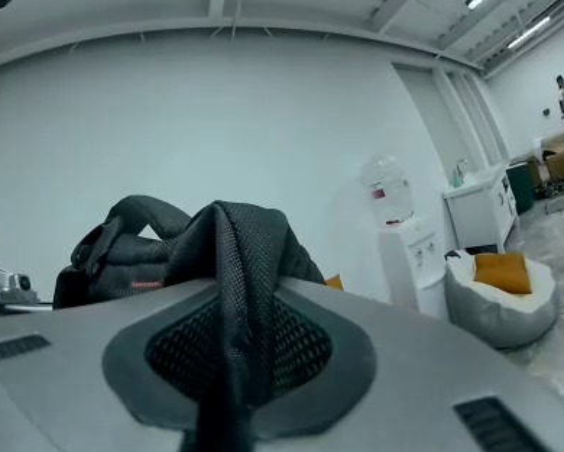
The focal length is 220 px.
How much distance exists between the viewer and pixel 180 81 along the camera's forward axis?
1172 mm

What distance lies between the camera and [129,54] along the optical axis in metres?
1.016

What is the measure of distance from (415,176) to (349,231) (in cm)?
102.3

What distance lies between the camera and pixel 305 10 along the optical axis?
143.8cm

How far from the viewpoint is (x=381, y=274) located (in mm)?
1683

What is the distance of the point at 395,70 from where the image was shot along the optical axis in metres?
2.136

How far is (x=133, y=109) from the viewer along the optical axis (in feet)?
3.455

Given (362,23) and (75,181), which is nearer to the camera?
(75,181)

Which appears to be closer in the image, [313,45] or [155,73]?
[155,73]

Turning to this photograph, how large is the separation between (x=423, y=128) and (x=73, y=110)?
3.259 metres

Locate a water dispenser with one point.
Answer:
(401, 231)

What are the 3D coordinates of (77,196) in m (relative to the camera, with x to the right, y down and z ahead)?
(-1.148, -0.100, 0.924)

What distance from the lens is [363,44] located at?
197.4 centimetres

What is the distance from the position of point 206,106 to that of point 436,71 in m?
3.943

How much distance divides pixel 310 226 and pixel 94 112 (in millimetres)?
1612

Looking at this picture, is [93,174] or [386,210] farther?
[386,210]

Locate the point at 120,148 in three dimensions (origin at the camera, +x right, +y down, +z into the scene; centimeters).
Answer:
(-95.7, -41.8, 102.8)

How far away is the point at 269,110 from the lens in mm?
1424

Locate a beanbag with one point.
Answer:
(488, 316)
